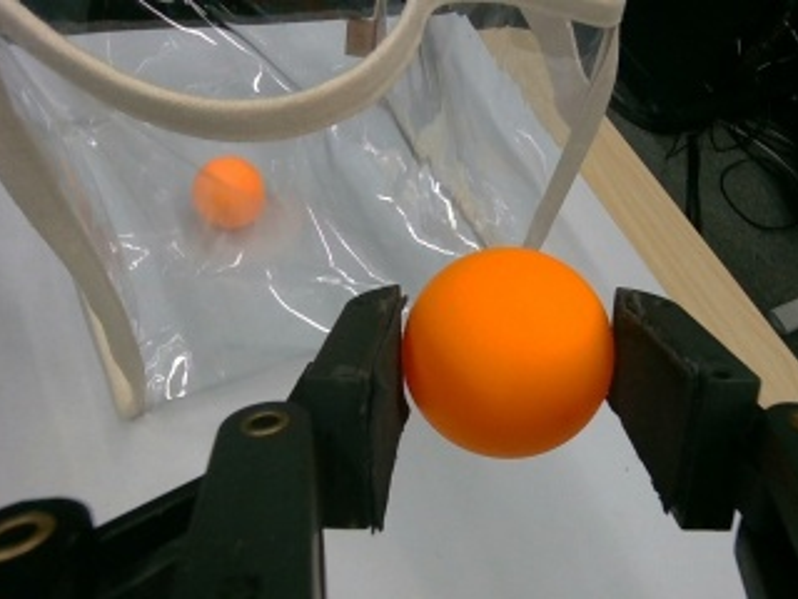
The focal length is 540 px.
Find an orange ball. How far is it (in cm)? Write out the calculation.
Pixel: (228, 185)
Edge pixels: (203, 219), (255, 167)
Size in the image = √((255 − 203)² + (219 − 167)²) = 74 px
True size ≈ 4.3 cm
Distance = focal length × true size ÷ size in the image = 540 × 4.3 ÷ 74 = 31.4 cm
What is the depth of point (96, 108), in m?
0.341
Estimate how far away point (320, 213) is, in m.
0.351
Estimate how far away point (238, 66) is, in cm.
37.7
